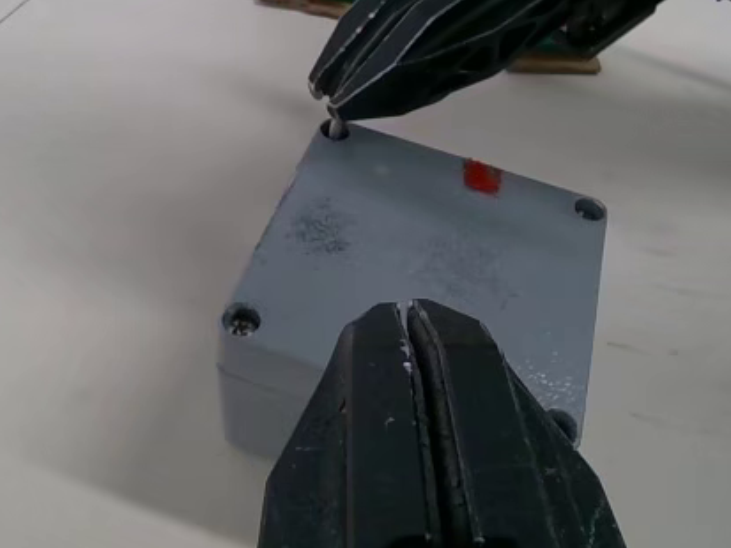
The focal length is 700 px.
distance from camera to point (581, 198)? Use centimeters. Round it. 16 cm.
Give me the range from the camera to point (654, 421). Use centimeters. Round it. 19 cm.
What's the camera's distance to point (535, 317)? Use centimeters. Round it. 15 cm.
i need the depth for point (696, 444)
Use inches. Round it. 8 in.
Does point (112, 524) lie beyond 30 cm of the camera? No.
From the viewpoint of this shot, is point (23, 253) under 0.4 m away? Yes.
